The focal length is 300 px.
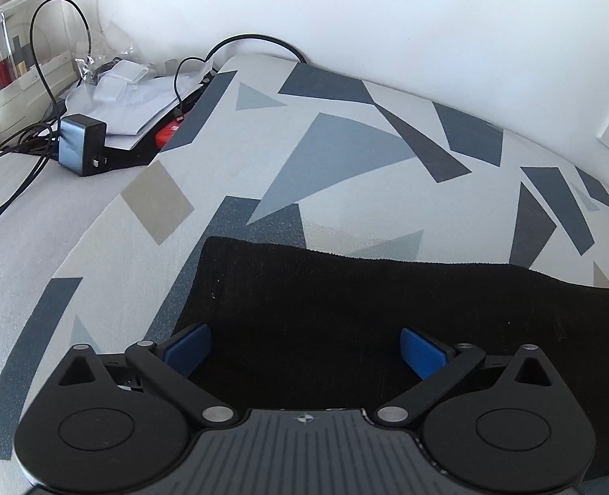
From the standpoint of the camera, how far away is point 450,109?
329 millimetres

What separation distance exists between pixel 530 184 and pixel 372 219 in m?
0.217

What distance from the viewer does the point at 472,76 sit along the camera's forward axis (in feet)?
0.986

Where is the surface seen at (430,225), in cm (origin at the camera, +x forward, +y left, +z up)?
(20.8, -9.2, 1.7)

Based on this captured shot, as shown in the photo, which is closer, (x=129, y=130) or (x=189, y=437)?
(x=189, y=437)

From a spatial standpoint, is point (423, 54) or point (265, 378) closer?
point (265, 378)

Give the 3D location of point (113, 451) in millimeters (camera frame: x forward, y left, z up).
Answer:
(40, 38, -40)

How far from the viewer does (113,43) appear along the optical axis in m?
0.335

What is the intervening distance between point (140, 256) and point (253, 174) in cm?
10.6

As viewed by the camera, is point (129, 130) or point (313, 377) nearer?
point (313, 377)

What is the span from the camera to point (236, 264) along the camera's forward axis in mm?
163

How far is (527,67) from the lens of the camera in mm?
258

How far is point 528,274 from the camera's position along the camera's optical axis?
6.05 inches

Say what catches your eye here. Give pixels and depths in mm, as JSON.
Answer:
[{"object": "black garment", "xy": [383, 312], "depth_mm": 147}]

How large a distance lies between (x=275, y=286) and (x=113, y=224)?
0.442 ft

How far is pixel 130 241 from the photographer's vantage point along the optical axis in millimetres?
183

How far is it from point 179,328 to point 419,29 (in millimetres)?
396

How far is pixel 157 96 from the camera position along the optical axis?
0.309 metres
